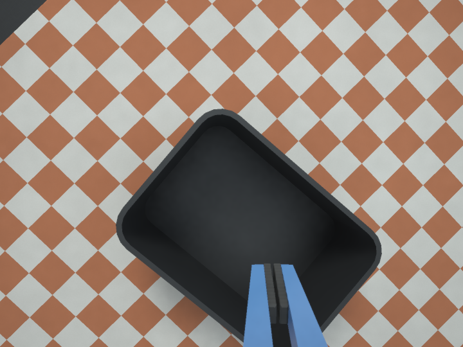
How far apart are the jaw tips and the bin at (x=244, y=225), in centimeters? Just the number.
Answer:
12.0
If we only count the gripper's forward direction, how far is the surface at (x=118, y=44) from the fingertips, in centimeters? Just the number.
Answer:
14.2
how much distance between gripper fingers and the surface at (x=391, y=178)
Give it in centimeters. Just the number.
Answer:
16.8
